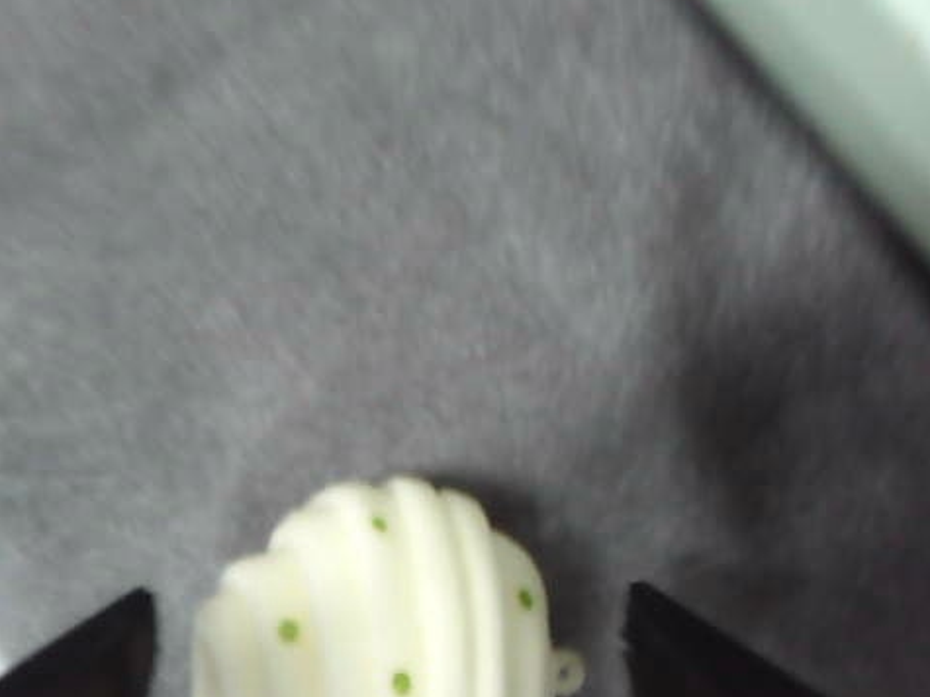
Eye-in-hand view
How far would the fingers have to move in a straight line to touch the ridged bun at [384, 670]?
1.0 cm.
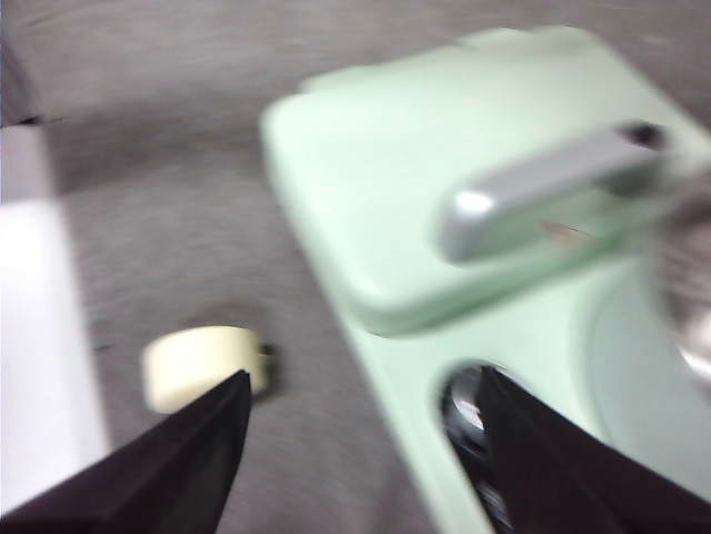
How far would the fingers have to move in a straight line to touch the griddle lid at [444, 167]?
19.3 cm.
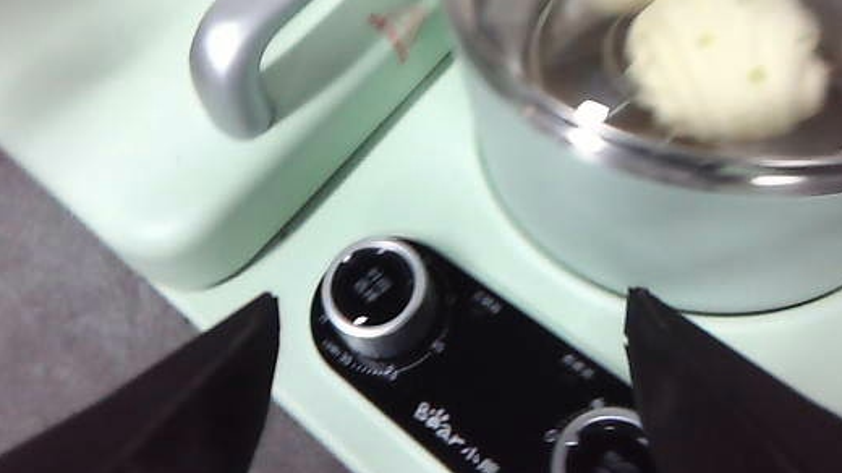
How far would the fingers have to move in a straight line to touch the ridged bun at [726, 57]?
11.9 cm.
